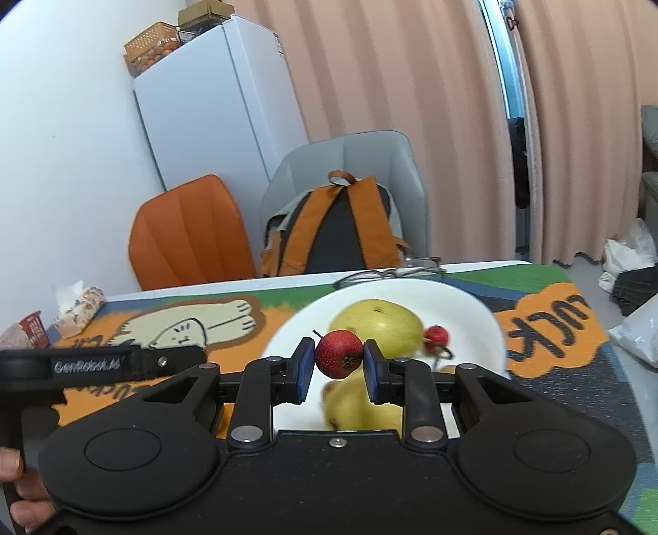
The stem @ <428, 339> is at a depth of 25.0 centimeters.
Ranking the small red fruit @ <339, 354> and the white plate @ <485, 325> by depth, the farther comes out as the white plate.
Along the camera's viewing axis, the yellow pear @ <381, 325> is 23.3 centimeters out.
